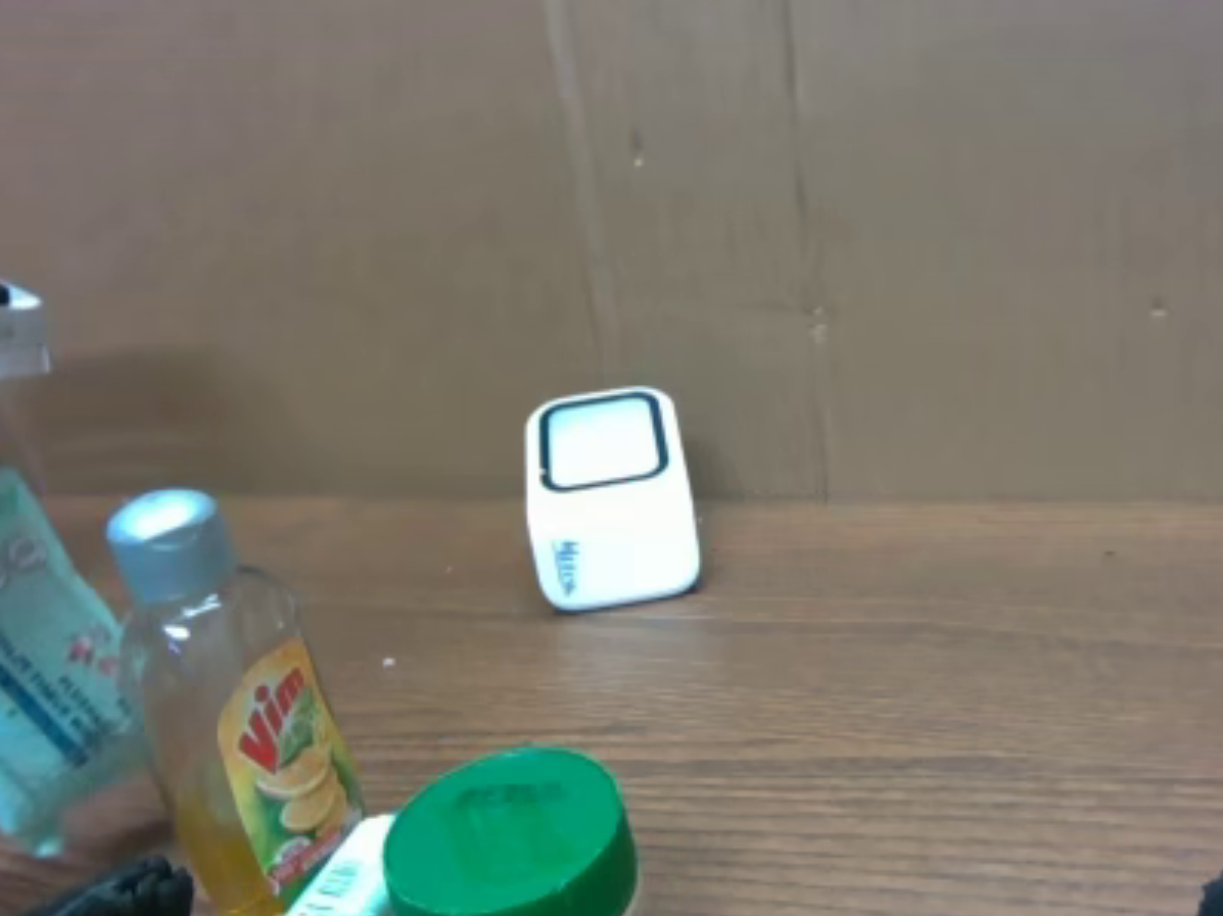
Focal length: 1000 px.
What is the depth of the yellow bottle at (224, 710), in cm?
31.5
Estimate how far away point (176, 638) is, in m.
0.300
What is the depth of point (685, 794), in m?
0.403
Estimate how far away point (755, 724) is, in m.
0.441
